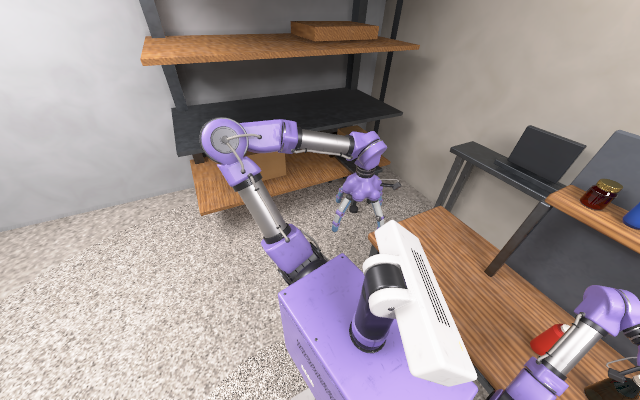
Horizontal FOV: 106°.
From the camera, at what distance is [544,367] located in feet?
2.077

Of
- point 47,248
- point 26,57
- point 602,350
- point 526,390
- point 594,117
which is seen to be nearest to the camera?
point 526,390

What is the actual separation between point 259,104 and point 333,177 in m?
1.108

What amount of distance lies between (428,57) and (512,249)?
87.96 inches

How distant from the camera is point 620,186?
0.790 metres

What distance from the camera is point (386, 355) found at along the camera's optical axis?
0.430m

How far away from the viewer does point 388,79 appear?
3091 mm

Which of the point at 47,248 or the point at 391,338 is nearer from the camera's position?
the point at 391,338

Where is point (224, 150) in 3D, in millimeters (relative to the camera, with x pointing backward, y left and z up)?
(-532, 208, 108)

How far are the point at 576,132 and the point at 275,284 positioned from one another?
2.479m

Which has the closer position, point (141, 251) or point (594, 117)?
point (594, 117)

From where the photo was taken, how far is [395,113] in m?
2.524

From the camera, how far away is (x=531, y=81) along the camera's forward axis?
182.3 centimetres

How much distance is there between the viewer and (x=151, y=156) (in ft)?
8.664

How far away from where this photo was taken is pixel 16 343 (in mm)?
1677

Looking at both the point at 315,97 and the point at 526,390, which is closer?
the point at 526,390

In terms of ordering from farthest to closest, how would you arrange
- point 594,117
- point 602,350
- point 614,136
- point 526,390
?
point 594,117 → point 602,350 → point 614,136 → point 526,390

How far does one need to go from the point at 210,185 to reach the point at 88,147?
46.24 inches

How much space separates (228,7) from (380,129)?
224.1cm

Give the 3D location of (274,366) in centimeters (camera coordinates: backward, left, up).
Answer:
(-162.0, 30.2, -110.4)

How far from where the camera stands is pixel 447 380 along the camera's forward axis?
0.283 meters

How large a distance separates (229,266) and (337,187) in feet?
5.271

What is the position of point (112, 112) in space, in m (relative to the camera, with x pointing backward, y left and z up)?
(-2.272, 1.929, 0.814)
